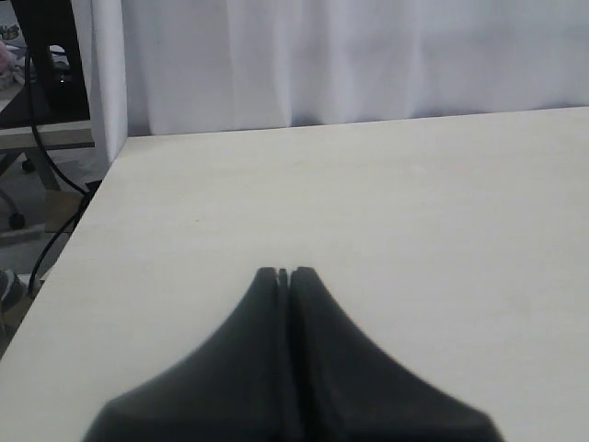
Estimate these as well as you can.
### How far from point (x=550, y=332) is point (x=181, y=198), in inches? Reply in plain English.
Around 15.2 inches.

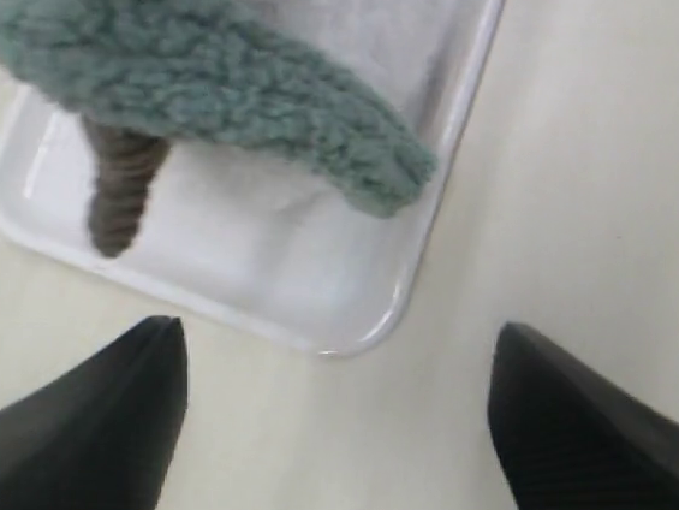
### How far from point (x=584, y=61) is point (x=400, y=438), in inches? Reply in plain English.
Around 6.3 inches.

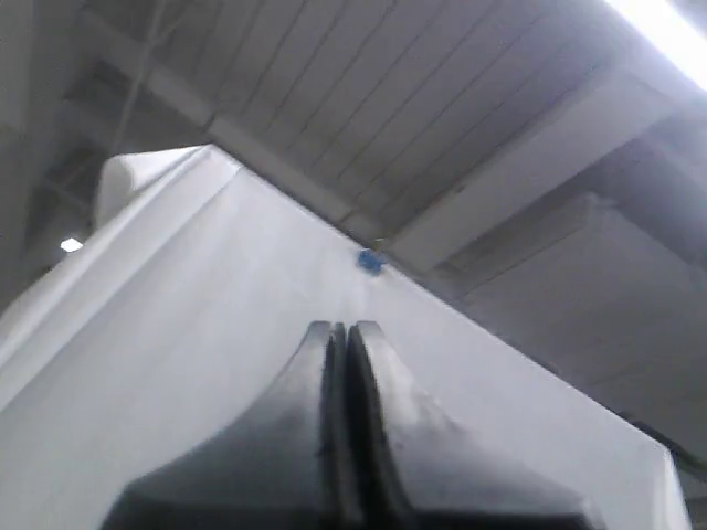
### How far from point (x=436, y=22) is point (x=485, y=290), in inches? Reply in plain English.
Around 88.2 inches.

